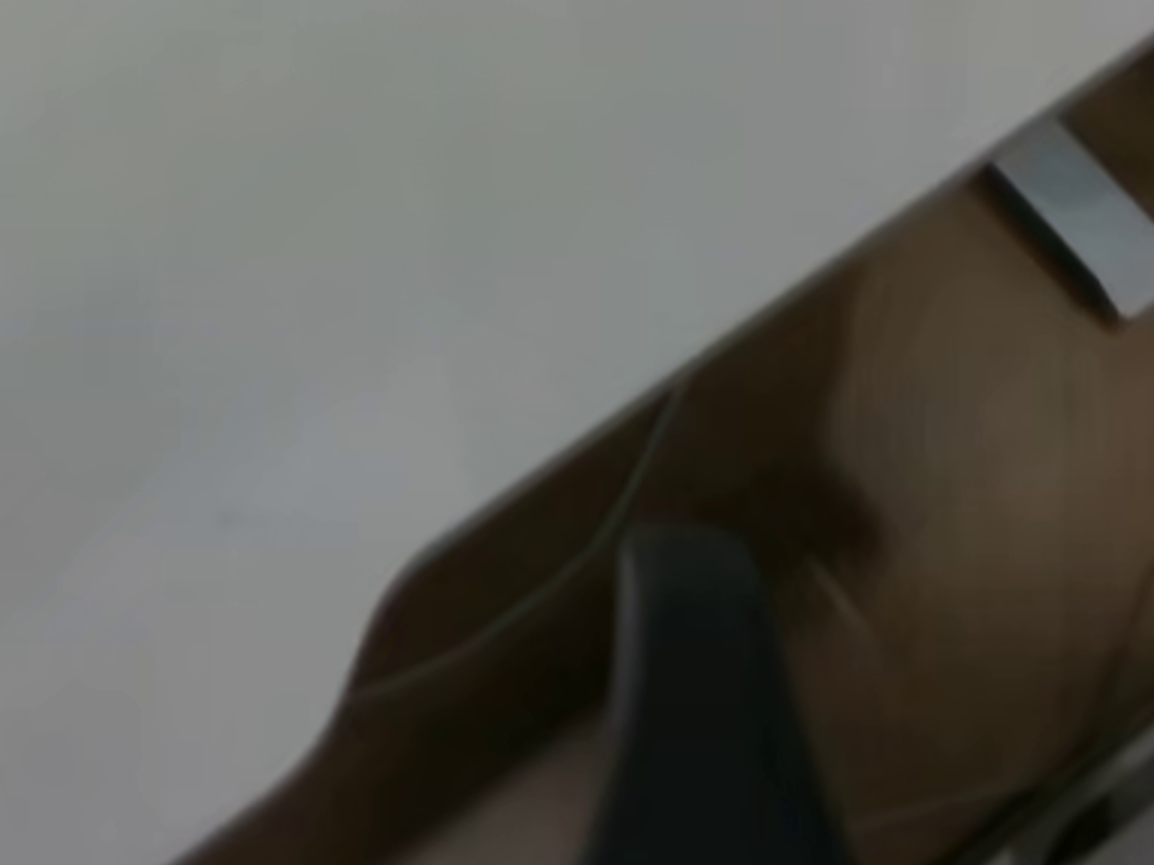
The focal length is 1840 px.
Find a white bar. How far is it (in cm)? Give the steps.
Position in the image: (1089, 221)
Opposite edges: (1047, 257), (1122, 187)
Size in pixels = √((1122 - 1047)² + (257 - 187)²) = 103 px
True size ≈ 7.5 cm
Depth = focal length · true size / size in pixels = 1840 · 7.5 / 103 = 134.0 cm
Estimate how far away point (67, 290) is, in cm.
48.4
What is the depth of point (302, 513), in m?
0.462
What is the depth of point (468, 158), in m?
0.495
